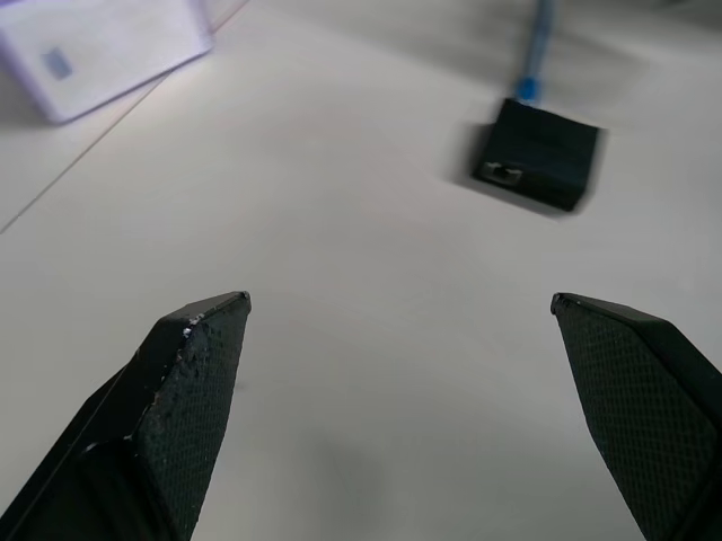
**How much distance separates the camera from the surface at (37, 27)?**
20.2 cm

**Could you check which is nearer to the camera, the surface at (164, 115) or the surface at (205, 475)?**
the surface at (205, 475)

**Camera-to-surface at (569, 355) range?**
9.5 cm

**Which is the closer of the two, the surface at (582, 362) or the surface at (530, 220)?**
the surface at (582, 362)

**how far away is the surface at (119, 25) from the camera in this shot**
22.0 cm

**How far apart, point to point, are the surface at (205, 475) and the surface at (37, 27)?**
23.0 cm

